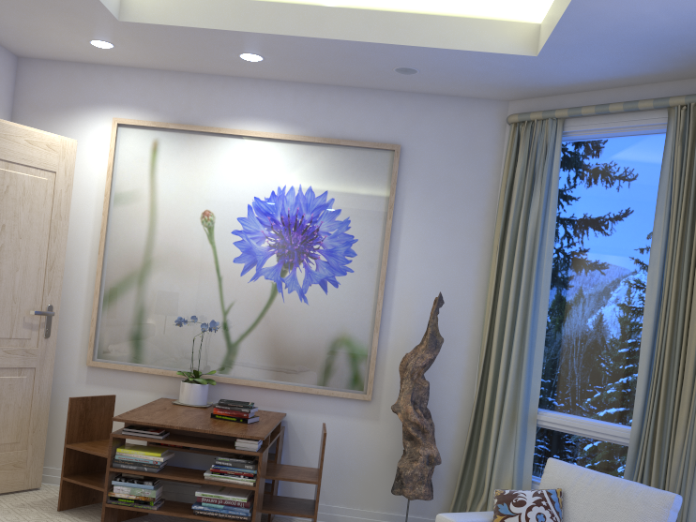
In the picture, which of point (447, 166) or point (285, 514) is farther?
point (447, 166)

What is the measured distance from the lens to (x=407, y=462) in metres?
4.44

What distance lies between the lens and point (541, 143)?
14.8 ft

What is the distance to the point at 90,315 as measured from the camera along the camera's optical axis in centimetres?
482

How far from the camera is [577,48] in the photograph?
3.79m

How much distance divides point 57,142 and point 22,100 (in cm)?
51

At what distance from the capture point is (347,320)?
4.75m

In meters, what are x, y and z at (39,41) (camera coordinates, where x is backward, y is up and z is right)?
(-4.55, 1.20, -1.68)

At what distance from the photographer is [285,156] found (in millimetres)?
4817

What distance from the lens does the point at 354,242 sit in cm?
477

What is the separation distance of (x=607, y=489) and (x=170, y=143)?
3041 mm

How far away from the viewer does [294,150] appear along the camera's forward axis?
15.8ft

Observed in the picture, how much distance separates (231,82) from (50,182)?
1.18m

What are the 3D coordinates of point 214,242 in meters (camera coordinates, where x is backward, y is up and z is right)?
(-4.81, 0.11, -0.78)

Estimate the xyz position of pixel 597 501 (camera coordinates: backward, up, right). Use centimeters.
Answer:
(-324, -94, 98)

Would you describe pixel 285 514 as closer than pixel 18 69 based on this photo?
Yes

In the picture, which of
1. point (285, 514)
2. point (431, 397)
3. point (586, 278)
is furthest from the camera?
point (431, 397)

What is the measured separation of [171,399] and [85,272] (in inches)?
35.8

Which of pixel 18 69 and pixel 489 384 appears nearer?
pixel 489 384

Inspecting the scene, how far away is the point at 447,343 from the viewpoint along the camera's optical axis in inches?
186

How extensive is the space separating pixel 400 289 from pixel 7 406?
2277 mm

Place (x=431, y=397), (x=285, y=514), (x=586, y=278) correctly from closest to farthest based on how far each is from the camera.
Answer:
(x=285, y=514) → (x=586, y=278) → (x=431, y=397)

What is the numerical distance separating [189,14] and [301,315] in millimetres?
1727
